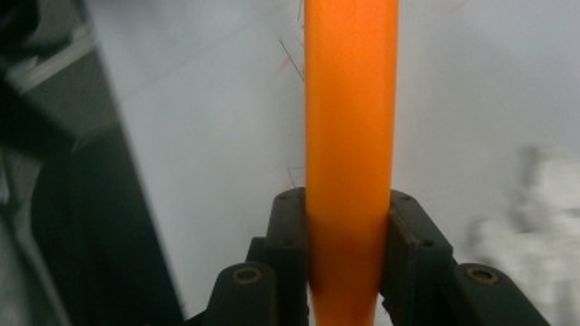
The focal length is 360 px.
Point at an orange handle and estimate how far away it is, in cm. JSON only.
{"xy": [351, 25], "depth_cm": 7.9}
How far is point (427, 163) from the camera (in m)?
0.198
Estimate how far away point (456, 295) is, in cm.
6.8
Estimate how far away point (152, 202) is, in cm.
23.3
